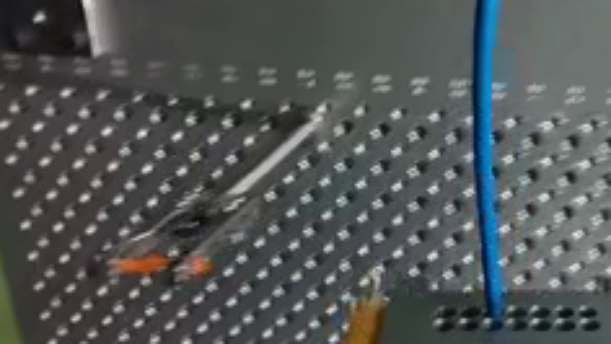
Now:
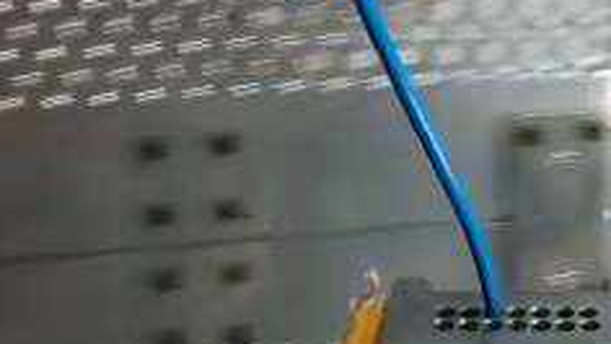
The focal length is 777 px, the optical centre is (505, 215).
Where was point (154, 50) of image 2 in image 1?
out of view
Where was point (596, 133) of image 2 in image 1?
out of view
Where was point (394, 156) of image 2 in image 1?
out of view
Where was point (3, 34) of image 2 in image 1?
out of view
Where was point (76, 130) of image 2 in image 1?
out of view
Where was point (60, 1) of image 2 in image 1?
out of view
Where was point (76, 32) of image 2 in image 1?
out of view
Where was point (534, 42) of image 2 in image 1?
out of view
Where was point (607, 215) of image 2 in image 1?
out of view
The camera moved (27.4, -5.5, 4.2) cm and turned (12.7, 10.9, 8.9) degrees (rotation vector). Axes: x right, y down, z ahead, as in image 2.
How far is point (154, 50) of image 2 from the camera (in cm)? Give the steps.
In image 1: out of view, so can't triangulate
Depth by eye: about 34.3 cm
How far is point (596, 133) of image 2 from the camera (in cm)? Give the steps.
In image 1: out of view, so can't triangulate
Depth by eye: about 37.1 cm
